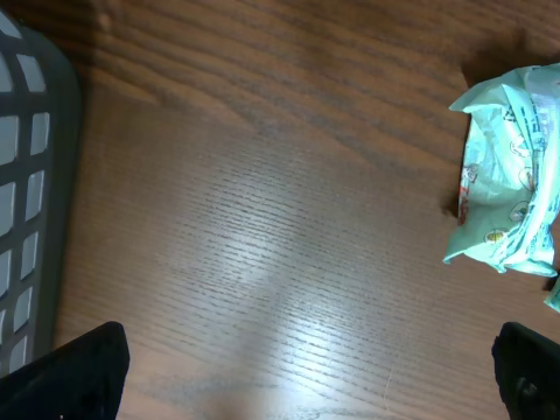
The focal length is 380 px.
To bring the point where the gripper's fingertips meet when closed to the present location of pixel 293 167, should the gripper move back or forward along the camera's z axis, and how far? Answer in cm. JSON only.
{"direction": "forward", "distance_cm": 14.4}

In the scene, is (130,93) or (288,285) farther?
(288,285)

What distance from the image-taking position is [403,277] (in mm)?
250

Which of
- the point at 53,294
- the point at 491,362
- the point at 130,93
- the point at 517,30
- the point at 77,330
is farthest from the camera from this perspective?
the point at 77,330

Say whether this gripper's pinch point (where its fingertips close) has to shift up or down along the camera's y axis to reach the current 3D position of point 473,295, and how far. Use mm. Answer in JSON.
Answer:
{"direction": "down", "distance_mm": 24}

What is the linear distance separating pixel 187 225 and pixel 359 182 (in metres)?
0.12

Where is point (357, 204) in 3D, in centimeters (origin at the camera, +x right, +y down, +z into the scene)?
(5.0, -0.3, 24.0)

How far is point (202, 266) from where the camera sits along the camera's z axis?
269 mm

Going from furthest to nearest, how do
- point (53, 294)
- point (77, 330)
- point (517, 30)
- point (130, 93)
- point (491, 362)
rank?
point (77, 330) > point (53, 294) > point (491, 362) > point (130, 93) > point (517, 30)

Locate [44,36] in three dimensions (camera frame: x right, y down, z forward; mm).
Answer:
(-139, -103, 234)

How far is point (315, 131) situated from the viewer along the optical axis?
231 mm

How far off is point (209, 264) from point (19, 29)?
0.545 feet

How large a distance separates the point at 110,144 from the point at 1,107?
0.09 meters

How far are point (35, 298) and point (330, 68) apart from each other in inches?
9.01

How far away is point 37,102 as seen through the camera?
0.625 ft

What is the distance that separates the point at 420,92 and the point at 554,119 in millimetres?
71

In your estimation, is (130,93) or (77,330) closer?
(130,93)

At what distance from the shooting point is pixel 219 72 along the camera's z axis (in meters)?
0.23

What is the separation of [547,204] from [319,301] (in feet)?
0.50

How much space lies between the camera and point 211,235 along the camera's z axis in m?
0.26

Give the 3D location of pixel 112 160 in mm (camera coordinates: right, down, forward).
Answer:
(-108, -32, 255)

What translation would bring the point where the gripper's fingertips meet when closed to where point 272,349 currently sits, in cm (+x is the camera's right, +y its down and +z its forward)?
(-1.1, 6.9, 18.6)

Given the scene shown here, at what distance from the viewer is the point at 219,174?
247 mm

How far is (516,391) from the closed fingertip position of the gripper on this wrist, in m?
0.05

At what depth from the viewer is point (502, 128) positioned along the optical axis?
0.600ft

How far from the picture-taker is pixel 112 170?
10.11 inches

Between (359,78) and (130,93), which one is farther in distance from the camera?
(130,93)
